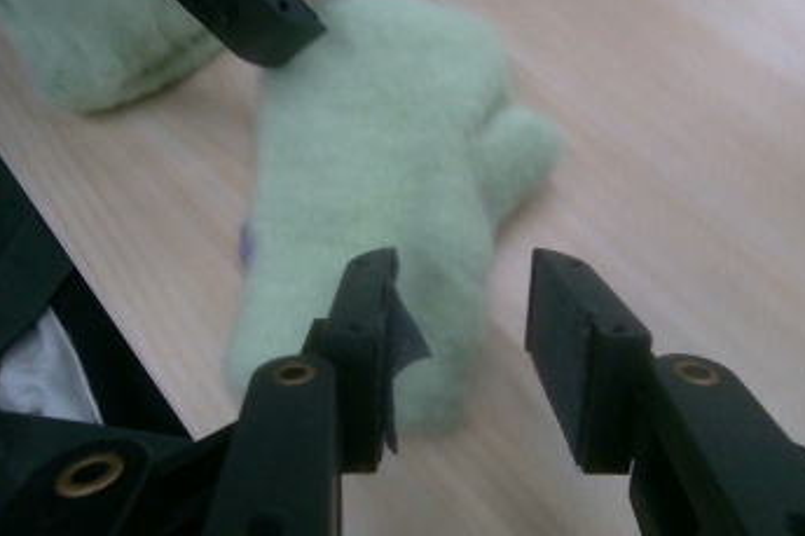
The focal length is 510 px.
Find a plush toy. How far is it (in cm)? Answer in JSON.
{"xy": [403, 153], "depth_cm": 13.3}
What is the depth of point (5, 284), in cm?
23.1
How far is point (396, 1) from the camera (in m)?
0.142
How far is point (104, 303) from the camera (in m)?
0.141
